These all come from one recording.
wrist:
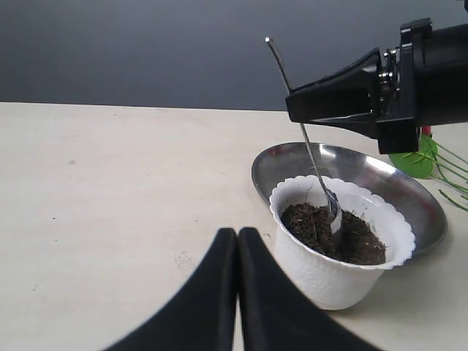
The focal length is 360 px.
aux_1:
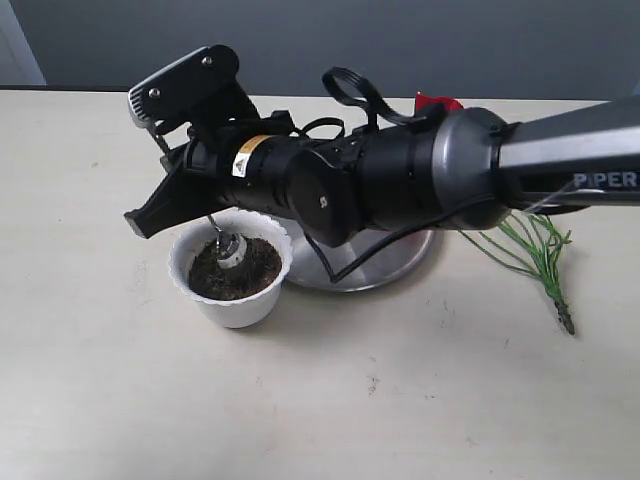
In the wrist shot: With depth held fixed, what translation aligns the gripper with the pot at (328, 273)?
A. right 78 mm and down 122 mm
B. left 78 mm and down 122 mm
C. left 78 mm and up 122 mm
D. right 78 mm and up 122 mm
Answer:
A.
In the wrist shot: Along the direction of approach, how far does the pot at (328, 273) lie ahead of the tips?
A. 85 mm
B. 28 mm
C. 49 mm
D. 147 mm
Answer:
D.
